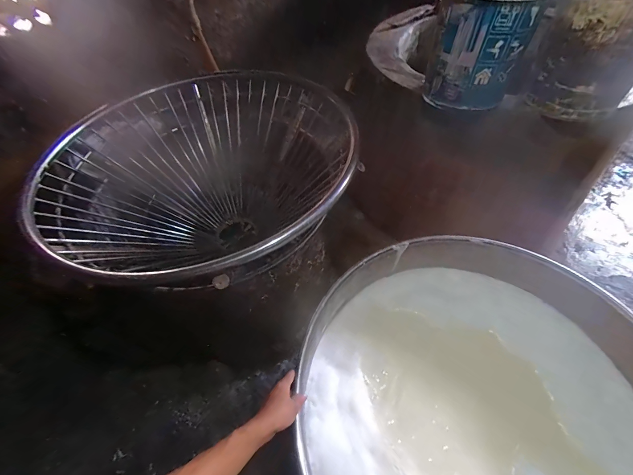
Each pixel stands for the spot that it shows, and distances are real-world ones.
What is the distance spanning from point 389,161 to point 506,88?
1.627ft

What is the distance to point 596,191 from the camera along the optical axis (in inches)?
76.59

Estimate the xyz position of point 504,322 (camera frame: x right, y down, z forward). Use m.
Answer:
(0.505, 0.227, 0.802)

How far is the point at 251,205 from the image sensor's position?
1.176 meters

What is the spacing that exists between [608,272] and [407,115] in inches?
55.06

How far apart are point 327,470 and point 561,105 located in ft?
3.837

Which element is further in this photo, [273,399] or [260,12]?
[260,12]

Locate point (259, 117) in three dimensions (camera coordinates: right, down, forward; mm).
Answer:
(-211, -445, 1108)

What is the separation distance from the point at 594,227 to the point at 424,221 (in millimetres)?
1198

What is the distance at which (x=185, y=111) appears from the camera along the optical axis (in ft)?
3.536

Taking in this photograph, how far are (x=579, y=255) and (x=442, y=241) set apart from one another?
4.507 ft

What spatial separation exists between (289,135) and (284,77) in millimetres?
193

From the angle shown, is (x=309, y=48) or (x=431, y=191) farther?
(x=309, y=48)

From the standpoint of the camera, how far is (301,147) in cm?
106.1

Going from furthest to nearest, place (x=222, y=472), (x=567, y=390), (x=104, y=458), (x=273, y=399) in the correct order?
(x=104, y=458)
(x=567, y=390)
(x=273, y=399)
(x=222, y=472)

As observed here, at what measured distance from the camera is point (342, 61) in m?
2.028

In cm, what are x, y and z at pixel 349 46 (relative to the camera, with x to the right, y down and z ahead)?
(22.0, -126.3, 197.4)

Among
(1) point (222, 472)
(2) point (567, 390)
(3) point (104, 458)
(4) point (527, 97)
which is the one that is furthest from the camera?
(3) point (104, 458)

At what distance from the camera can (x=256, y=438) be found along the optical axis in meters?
0.462

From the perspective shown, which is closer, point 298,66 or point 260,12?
point 260,12

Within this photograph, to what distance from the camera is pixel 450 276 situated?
869mm

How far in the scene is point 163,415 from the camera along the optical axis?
1.223 metres

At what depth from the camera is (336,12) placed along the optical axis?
1.815 meters
